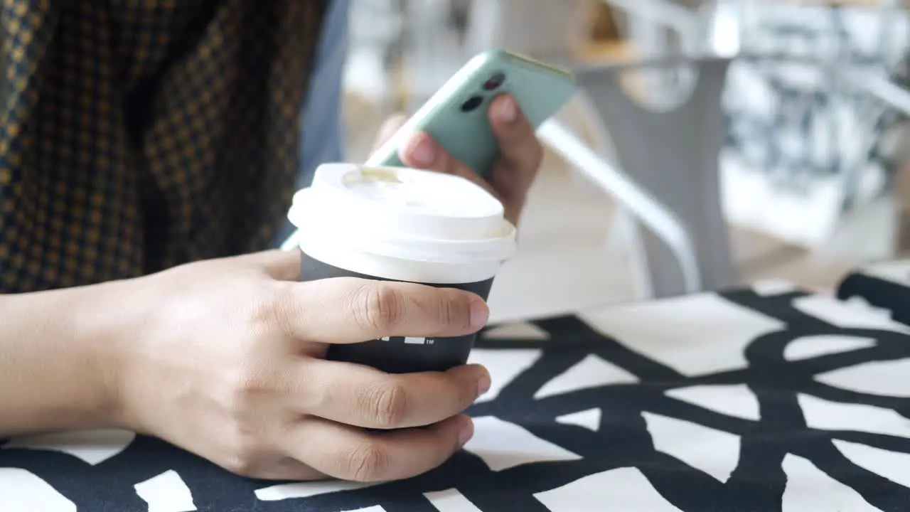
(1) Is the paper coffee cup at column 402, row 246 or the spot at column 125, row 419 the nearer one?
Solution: The paper coffee cup at column 402, row 246 is in front.
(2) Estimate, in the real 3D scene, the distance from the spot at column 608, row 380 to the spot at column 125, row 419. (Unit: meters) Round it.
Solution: About 0.24 meters.
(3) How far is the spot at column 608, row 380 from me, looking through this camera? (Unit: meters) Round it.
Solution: Estimated at 0.70 meters.
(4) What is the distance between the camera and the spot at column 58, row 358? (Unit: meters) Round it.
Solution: I'd say 0.60 meters.
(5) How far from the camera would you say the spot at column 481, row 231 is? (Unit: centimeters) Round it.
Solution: The camera is 54 centimeters from the spot at column 481, row 231.
